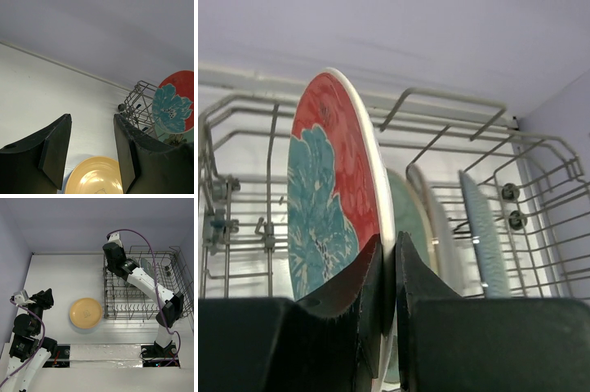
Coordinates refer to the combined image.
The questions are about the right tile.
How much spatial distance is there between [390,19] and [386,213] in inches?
14.57

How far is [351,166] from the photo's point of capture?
163mm

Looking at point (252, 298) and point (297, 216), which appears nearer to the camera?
point (252, 298)

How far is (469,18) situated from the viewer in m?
0.42

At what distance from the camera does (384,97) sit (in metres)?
0.54

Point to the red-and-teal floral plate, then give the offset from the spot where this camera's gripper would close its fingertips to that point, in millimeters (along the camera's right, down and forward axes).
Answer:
(332,188), offset (-35, -25, 44)

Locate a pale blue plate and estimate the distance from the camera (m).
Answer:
(483,233), 0.294 m

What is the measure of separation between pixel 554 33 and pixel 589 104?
0.17m

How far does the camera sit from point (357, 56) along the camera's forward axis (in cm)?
46.7

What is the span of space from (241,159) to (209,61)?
0.468 ft

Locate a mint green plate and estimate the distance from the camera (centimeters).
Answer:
[414, 214], 24.9 centimeters

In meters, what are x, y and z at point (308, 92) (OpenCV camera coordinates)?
(-0.053, -0.064, 0.201)

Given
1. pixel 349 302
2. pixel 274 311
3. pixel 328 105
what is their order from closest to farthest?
pixel 274 311 < pixel 349 302 < pixel 328 105

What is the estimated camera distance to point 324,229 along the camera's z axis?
20.7 cm

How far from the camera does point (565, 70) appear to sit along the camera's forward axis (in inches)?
21.90

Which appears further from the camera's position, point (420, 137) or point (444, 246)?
point (420, 137)

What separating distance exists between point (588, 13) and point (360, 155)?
0.47 metres

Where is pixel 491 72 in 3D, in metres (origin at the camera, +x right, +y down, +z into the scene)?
(0.164, -0.207, 0.536)

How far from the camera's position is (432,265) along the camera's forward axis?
0.23m

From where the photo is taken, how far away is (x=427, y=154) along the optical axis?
0.55 meters
